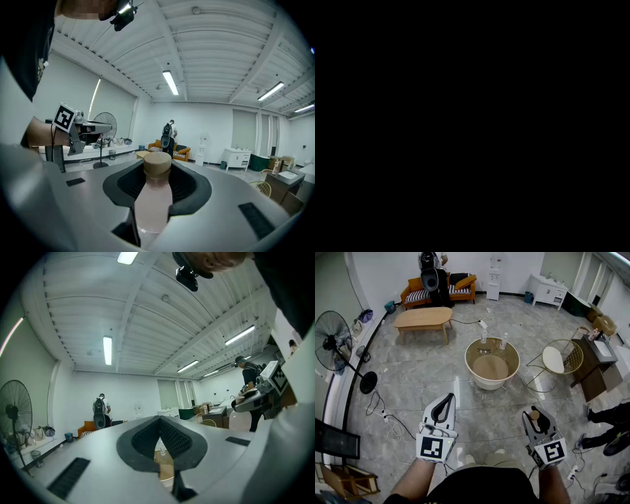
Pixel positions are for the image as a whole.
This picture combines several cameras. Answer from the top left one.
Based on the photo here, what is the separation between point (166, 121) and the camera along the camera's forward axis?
146.47 inches

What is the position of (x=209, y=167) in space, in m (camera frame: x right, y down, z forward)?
(1.980, 1.710, 2.323)

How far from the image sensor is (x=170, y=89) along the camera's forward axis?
2.949 meters

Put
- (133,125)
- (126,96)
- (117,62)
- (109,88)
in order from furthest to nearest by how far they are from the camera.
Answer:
(133,125), (126,96), (109,88), (117,62)

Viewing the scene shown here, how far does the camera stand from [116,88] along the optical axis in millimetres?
2409

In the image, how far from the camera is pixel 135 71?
203.2cm

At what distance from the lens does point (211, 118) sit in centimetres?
285.1

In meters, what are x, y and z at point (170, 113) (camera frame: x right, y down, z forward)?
(0.631, -0.508, 3.677)

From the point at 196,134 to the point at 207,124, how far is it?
0.656 meters

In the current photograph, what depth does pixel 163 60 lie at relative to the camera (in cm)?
152.6

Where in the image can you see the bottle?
(154, 200)

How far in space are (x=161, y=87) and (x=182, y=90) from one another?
0.884 meters

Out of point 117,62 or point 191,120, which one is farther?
point 191,120

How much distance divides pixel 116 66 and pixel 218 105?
4.167 metres

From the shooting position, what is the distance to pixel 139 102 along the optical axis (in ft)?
10.810

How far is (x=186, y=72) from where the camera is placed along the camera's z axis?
1804 mm

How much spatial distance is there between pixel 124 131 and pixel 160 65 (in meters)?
2.747
